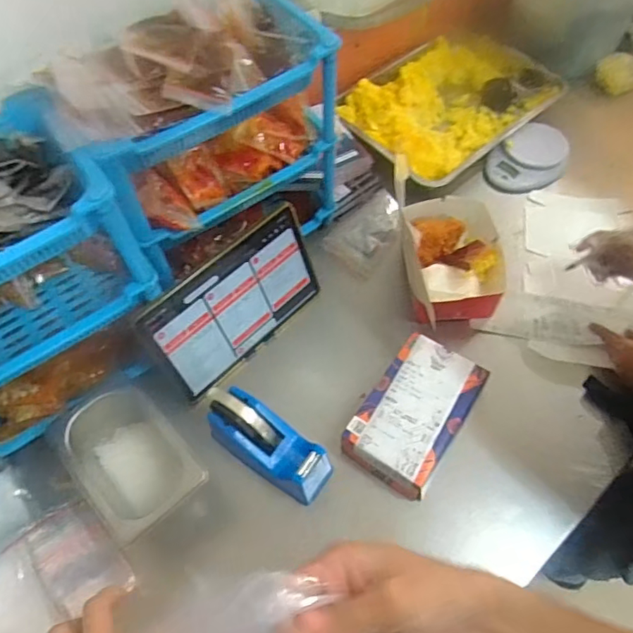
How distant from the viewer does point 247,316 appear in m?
0.710

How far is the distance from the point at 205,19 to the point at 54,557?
0.632m

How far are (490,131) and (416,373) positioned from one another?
1.732 ft

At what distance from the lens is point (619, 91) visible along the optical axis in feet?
3.363

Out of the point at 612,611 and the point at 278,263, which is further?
the point at 612,611

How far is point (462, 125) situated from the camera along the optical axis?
95.7cm

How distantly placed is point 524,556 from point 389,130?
2.253 ft

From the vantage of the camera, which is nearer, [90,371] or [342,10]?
[90,371]

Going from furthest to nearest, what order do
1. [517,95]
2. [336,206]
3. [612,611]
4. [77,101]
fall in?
[612,611] → [517,95] → [336,206] → [77,101]

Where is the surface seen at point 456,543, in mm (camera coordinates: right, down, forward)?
(170, 275, 632)

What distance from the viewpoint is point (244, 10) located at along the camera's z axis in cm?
61.6

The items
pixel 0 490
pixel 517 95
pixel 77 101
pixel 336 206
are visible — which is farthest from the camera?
pixel 517 95

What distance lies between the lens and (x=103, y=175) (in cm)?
48.1

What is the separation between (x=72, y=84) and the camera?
51.9 cm

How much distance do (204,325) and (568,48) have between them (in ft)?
2.967

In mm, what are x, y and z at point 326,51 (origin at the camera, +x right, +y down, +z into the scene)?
(11, -298, 583)

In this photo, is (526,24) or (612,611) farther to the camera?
(612,611)

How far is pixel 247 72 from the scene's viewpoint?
0.573m

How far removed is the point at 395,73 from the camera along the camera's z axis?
979mm

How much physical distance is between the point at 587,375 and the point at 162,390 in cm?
56.6

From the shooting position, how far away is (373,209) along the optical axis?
0.861 m

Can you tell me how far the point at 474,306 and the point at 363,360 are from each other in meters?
0.174

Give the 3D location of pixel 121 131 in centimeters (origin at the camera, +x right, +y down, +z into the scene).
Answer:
(-18.9, -18.0, 50.5)
